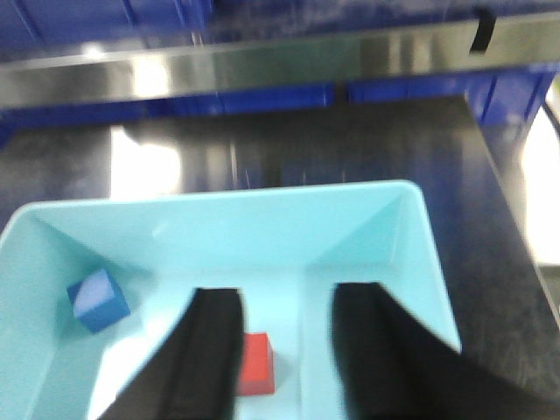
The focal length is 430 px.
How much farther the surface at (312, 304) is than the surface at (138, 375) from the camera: 295 mm.
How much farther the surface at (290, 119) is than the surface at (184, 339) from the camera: 463 mm.
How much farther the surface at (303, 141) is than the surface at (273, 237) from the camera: 151 mm.
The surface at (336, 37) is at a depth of 473 mm.
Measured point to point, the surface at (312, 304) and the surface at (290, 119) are 260 mm apart.
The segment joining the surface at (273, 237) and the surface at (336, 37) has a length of 243 mm.
